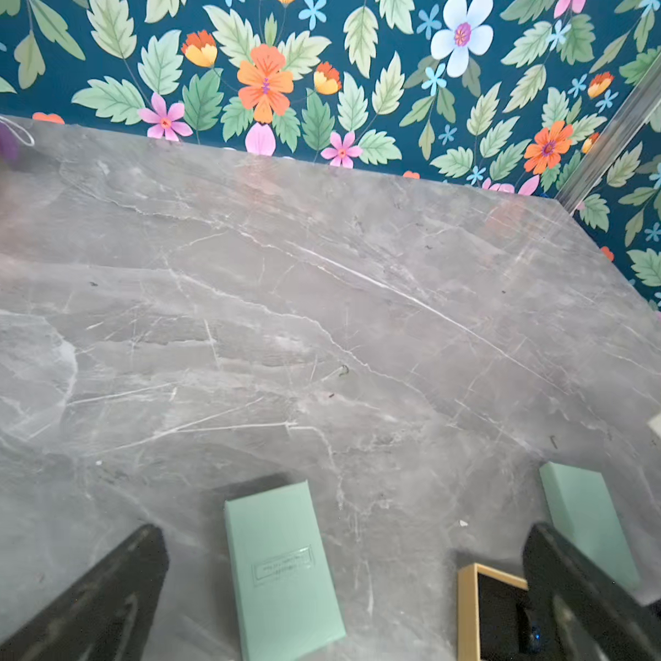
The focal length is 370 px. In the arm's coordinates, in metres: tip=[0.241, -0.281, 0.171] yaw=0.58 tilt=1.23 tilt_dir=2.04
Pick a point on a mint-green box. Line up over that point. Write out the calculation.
Mint-green box: pixel (290, 616)
Spot straight below the gripper: (276, 619)
Error right in the image ≈ 0.006 m
Error up in the image ≈ 0.002 m
Image right, in the arm's axes = (cos(yaw), sin(yaw)) = (cos(0.58), sin(0.58)) = (0.836, 0.548)
Image up, in the arm's axes = (-sin(yaw), cos(yaw)) = (-0.548, 0.836)
Move = error right × image right + error up × image up = 0.006 × (0.836, 0.548) + 0.002 × (-0.548, 0.836) = (0.004, 0.005) m
Goal = tip + move = (0.241, -0.281) + (0.004, 0.005) = (0.245, -0.276) m
Distance to move = √(0.004² + 0.005²) = 0.006 m
Lined up to begin with (within 0.02 m)? 0.006 < 0.02, so yes
